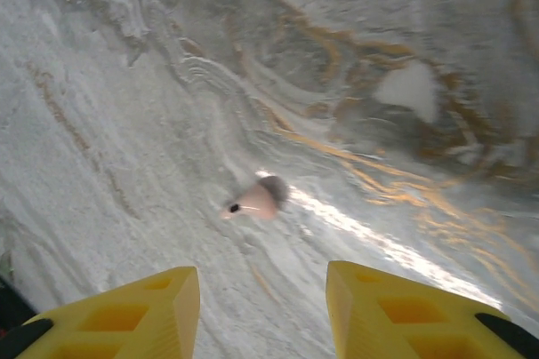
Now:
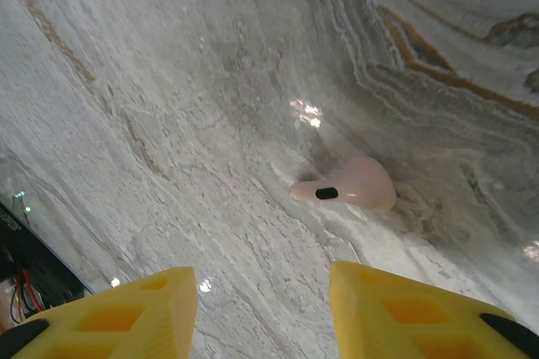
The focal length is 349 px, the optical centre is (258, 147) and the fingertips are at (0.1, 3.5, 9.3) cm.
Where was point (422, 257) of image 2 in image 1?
[301, 252]
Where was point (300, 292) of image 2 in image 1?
[234, 298]
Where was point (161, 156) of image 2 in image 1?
[134, 201]
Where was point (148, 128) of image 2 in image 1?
[126, 180]
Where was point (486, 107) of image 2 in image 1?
[312, 151]
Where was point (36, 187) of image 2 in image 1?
[26, 242]
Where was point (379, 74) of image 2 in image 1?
[260, 135]
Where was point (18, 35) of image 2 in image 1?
[33, 117]
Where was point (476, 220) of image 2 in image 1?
[324, 221]
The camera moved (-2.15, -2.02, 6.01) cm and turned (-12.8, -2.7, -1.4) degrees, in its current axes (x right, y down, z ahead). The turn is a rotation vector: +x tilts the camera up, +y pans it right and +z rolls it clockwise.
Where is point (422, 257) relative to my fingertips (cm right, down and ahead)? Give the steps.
In image 1: (301, 252)
Lens distortion: small
With the camera's turn undone = (301, 252) rotated by (12.8, 2.7, 1.4) degrees = (314, 173)
Shift in x = 314 - 422 = -108 px
Pixels from centre = 314 - 258 = 56 px
Depth = (focal length * move right - pixels from centre * move ahead) / shift = (349 * (-2.15) - 56 * 6.01) / (-108) = (-750.35 - 336.56) / (-108) = -1086.91 / (-108) = 10.1 cm
Right of the camera = (x - centre x) * depth / focal length = (422 - 258) * 10.1 / 349 = 4.7 cm
Down from the camera = (y - centre y) * depth / focal length = (257 - 147) * 10.1 / 349 = 3.2 cm
From the fingertips = (right, down, depth) - fingertips = (4.7, 3.2, 10.1) - (0.1, 3.5, 9.3) = (4.6, -0.3, 0.8) cm
Between the fingers? maybe
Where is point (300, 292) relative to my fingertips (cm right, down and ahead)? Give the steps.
In image 1: (234, 298)
Lens distortion: small
With the camera's turn undone = (234, 298) rotated by (12.8, 2.7, 1.4) degrees = (249, 212)
Shift in y = 212 - 292 = -80 px
Pixels from centre = 212 - 147 = 65 px
Depth = (focal length * move down - pixels from centre * move ahead) / shift = (349 * (-2.02) - 65 * 6.01) / (-80) = (-704.98 - 390.65) / (-80) = -1095.63 / (-80) = 13.7 cm
Right of the camera = (x - centre x) * depth / focal length = (300 - 258) * 13.7 / 349 = 1.6 cm
Down from the camera = (y - centre y) * depth / focal length = (292 - 147) * 13.7 / 349 = 5.7 cm
From the fingertips = (right, down, depth) - fingertips = (1.6, 5.7, 13.7) - (0.1, 3.5, 9.3) = (1.5, 2.2, 4.4) cm
Between the fingers? no
